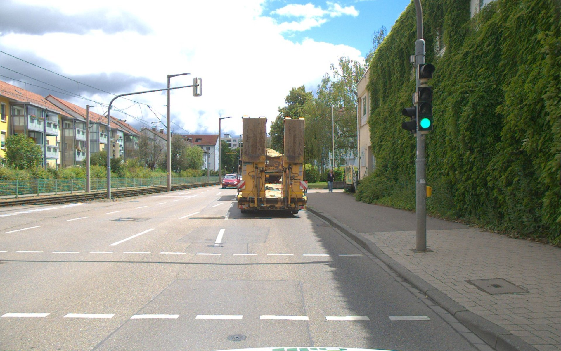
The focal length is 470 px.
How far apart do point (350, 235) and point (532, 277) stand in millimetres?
5817

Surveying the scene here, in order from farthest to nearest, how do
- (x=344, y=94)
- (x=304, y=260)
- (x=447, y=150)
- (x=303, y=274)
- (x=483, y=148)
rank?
1. (x=344, y=94)
2. (x=447, y=150)
3. (x=483, y=148)
4. (x=304, y=260)
5. (x=303, y=274)

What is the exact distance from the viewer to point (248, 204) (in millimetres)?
16817

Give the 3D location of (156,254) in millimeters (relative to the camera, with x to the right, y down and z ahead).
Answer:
(-2525, 1534, 9235)

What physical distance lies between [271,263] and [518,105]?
647 centimetres

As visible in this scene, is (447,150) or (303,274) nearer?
(303,274)

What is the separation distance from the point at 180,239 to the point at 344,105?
40.3m

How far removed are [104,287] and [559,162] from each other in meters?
8.08

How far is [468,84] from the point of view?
511 inches

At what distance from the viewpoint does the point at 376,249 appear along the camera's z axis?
9641mm

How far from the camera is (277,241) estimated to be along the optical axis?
1132cm

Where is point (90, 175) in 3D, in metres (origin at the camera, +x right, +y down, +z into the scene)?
(-16.67, 0.22, 40.31)

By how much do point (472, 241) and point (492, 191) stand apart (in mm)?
2553

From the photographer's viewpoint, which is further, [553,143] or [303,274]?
[553,143]

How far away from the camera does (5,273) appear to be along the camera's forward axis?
7.50 m

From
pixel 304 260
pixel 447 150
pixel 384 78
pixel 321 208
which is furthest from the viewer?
pixel 384 78

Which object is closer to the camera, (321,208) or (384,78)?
(321,208)

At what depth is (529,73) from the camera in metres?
10.4

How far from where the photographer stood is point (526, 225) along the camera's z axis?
33.6ft

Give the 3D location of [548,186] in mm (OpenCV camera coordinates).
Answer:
(5460, 274, 9779)

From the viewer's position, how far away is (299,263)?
8426mm

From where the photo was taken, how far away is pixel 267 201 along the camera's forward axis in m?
16.8

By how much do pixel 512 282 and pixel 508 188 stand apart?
4885 millimetres
